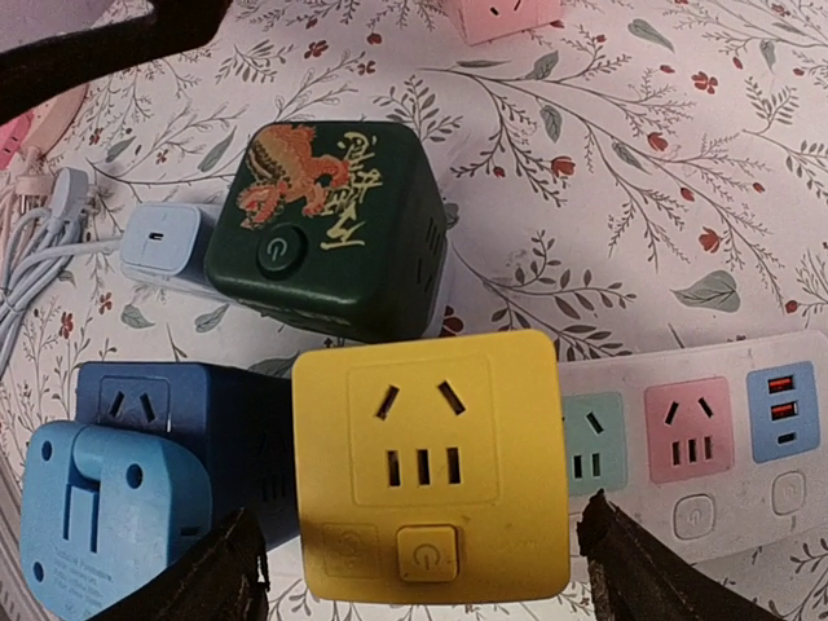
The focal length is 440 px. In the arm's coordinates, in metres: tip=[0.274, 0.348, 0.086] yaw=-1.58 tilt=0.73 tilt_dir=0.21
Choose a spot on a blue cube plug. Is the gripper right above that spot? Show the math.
Blue cube plug: at (228, 414)
Where the gripper would land: (422, 533)
Error right in the picture ≈ -0.050 m
Error up in the picture ≈ 0.029 m
Picture right, in the arm's axes = (cos(yaw), sin(yaw)) = (cos(-1.58), sin(-1.58)) = (-0.009, -1.000)
Picture up, in the arm's axes = (-sin(yaw), cos(yaw)) = (1.000, -0.009)
Move = error right × picture right + error up × picture up = -0.050 × (-0.009, -1.000) + 0.029 × (1.000, -0.009) = (0.029, 0.050) m
New position = tip + move = (0.274, 0.348) + (0.029, 0.050) = (0.303, 0.398) m
Distance to move = √(0.029² + 0.050²) = 0.058 m
Lined up (within 0.02 m)? 0.058 ≥ 0.02, so no
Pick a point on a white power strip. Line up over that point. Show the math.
White power strip: at (700, 440)
Where the gripper would land: (422, 533)
Error right in the picture ≈ 0.089 m
Error up in the picture ≈ 0.013 m
Picture right, in the arm's axes = (cos(yaw), sin(yaw)) = (cos(-1.58), sin(-1.58)) = (-0.009, -1.000)
Picture up, in the arm's axes = (-sin(yaw), cos(yaw)) = (1.000, -0.009)
Move = error right × picture right + error up × picture up = 0.089 × (-0.009, -1.000) + 0.013 × (1.000, -0.009) = (0.012, -0.089) m
New position = tip + move = (0.274, 0.348) + (0.012, -0.089) = (0.286, 0.259) m
Distance to move = √(0.012² + (-0.089)²) = 0.090 m
Lined up before moving (within 0.02 m)? 0.090 ≥ 0.02, so no
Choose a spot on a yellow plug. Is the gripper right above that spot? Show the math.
Yellow plug: at (432, 453)
Where the gripper would land: (422, 533)
Error right in the picture ≈ 0.005 m
Error up in the picture ≈ 0.020 m
Picture right, in the arm's axes = (cos(yaw), sin(yaw)) = (cos(-1.58), sin(-1.58)) = (-0.009, -1.000)
Picture up, in the arm's axes = (-sin(yaw), cos(yaw)) = (1.000, -0.009)
Move = error right × picture right + error up × picture up = 0.005 × (-0.009, -1.000) + 0.020 × (1.000, -0.009) = (0.020, -0.005) m
New position = tip + move = (0.274, 0.348) + (0.020, -0.005) = (0.294, 0.343) m
Distance to move = √(0.020² + (-0.005)²) = 0.021 m
Lined up (within 0.02 m)? 0.021 ≥ 0.02, so no
